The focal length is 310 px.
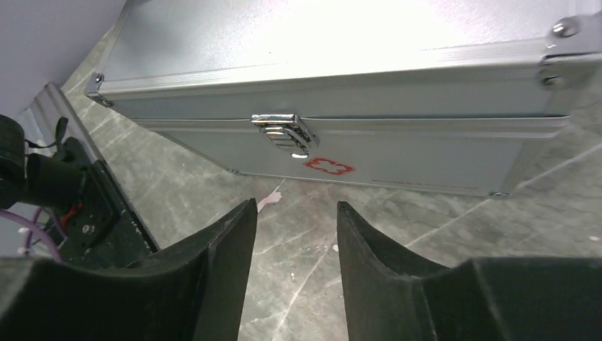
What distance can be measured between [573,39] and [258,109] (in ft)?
0.406

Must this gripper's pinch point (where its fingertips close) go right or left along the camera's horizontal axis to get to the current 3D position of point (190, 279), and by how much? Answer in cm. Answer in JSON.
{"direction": "left", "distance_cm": 2.0}

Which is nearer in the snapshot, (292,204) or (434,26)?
(434,26)

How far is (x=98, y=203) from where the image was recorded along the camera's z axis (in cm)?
39.1

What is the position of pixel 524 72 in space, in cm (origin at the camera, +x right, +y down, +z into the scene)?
(6.8, -3.0, 9.6)

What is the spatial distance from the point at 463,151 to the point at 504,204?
9.4 cm

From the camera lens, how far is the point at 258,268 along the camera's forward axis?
28.2 cm

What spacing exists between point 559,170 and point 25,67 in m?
0.774

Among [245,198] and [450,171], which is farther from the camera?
[245,198]

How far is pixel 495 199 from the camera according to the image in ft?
0.733

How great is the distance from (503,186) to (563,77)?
0.115 meters

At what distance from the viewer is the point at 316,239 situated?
0.269m

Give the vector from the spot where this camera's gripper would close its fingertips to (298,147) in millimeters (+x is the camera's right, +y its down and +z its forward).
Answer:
(1, -31, 33)

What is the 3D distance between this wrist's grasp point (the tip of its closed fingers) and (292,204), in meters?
0.142

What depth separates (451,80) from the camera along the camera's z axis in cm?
10.7

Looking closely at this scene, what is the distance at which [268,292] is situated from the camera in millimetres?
271

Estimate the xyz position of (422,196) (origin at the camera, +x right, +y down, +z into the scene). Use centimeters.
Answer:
(9.3, 2.2, 24.6)

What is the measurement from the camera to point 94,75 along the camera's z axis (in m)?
0.193

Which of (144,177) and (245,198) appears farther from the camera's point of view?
(144,177)

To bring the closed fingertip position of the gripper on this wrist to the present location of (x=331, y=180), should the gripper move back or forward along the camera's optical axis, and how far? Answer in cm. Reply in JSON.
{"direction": "forward", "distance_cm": 12.0}

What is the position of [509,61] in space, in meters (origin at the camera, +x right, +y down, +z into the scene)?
(0.063, -0.033, 0.094)

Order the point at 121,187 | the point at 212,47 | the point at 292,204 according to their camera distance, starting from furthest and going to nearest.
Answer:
the point at 121,187 > the point at 292,204 > the point at 212,47

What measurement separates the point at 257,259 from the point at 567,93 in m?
0.252

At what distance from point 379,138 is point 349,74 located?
0.056 metres

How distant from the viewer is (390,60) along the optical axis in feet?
0.363

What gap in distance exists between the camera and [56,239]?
1.338 feet

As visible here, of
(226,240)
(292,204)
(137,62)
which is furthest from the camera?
(292,204)
